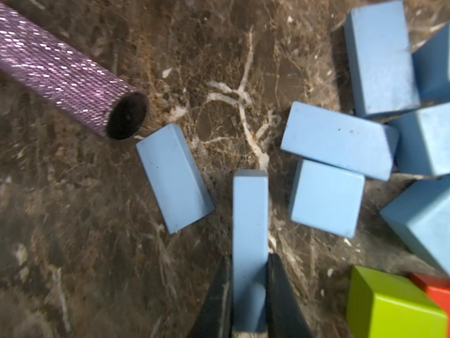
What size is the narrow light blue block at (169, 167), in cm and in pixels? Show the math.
Real span: about 6.0 cm
Endpoints: (154, 132), (192, 222)
Apparent span = sqrt((192 - 154)^2 + (222 - 132)^2) = 98 px
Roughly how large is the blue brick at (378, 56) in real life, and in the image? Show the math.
Real span: about 6.2 cm
Endpoints: (370, 5), (389, 115)
Apparent span = sqrt((389 - 370)^2 + (115 - 5)^2) = 112 px
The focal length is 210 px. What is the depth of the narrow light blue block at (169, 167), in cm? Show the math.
Distance = focal length * real span / apparent span = 210 * 6.0 / 98 = 12.9 cm
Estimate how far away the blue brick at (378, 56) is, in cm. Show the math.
Distance = focal length * real span / apparent span = 210 * 6.2 / 112 = 11.6 cm
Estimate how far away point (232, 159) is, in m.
0.14
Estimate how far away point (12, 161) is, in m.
0.18
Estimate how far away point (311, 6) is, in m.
0.14
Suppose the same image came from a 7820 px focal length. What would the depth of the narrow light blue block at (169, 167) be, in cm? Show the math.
Distance = focal length * real span / apparent span = 7820 * 6.0 / 98 = 478.8 cm
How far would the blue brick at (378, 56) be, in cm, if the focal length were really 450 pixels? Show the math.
Distance = focal length * real span / apparent span = 450 * 6.2 / 112 = 24.9 cm
